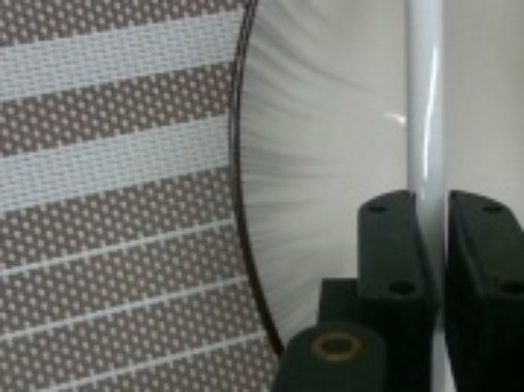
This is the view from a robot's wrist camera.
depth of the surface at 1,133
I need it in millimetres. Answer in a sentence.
From the lens, the surface at 1,133 is about 144 mm away.
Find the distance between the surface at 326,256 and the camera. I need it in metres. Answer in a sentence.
In camera coordinates, the surface at 326,256 has a depth of 0.130 m.
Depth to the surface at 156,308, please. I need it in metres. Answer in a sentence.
Looking through the camera, the surface at 156,308 is about 0.142 m away.
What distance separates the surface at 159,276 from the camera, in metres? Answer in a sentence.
The camera sees the surface at 159,276 at a depth of 0.142 m.
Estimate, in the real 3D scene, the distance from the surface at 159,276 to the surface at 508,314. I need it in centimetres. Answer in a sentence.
The surface at 159,276 and the surface at 508,314 sit about 8.7 cm from each other.
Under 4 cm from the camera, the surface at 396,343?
No.
